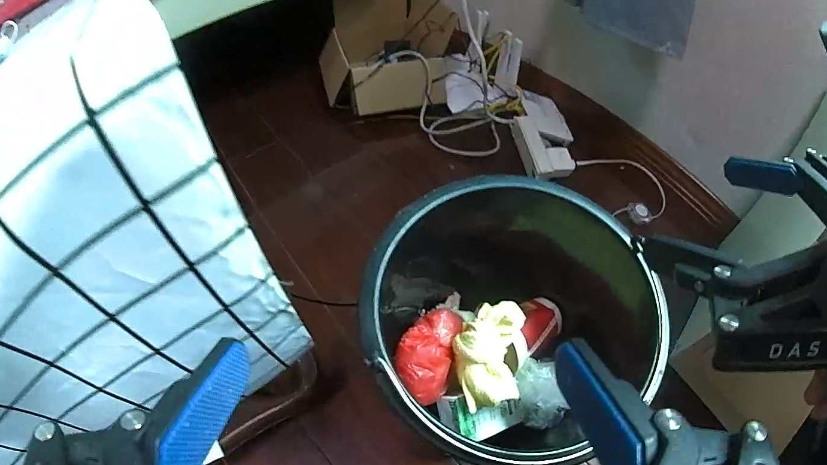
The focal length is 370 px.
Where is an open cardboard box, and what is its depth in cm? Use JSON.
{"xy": [385, 69], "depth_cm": 67.6}
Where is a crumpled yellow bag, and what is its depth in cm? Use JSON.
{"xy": [484, 356], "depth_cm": 33.4}
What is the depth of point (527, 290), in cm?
40.2
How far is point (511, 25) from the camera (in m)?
0.75
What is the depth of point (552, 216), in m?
0.32
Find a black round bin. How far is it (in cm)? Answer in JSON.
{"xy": [376, 260], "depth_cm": 26.5}
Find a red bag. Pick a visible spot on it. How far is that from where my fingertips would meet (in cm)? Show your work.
Where the fingertips would meet: pixel (396, 332), depth: about 13.1 cm
Red bag: pixel (427, 359), depth: about 32.6 cm
Forward = object depth - fingertip depth = 32.6 - 13.1 = 19.5 cm
Right of the fingertips: about 2.8 cm
Down from the fingertips: about 7.9 cm
Straight-line distance = sqrt(forward^2 + right^2 + down^2) = sqrt(19.5^2 + 2.8^2 + 7.9^2) = 21.2 cm
